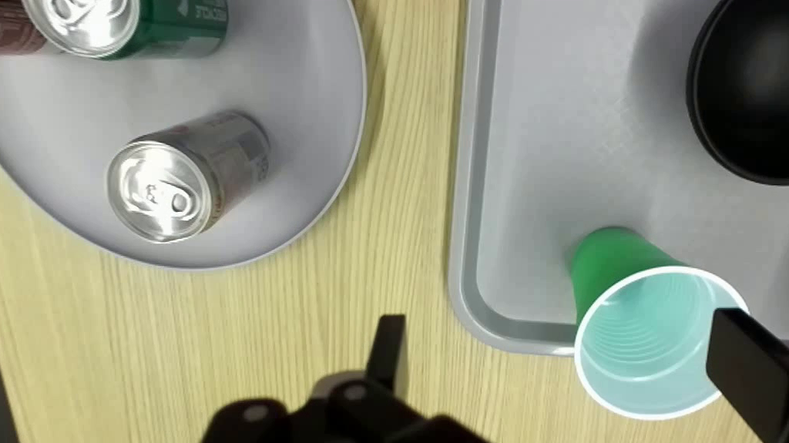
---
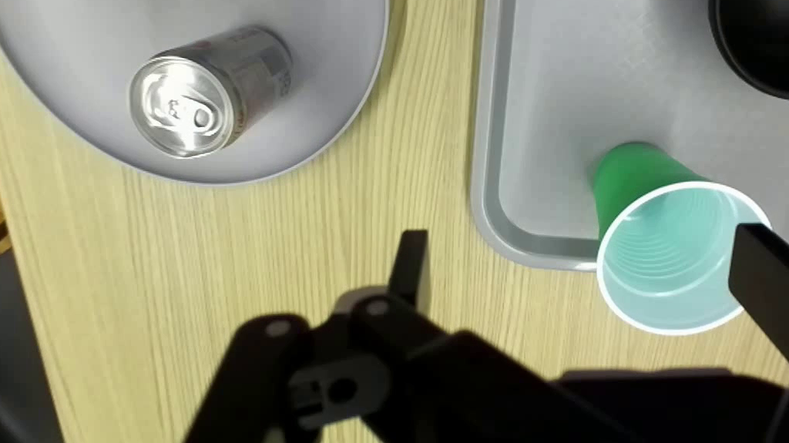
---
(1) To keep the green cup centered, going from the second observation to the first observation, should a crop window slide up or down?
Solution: down
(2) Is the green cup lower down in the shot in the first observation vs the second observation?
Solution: yes
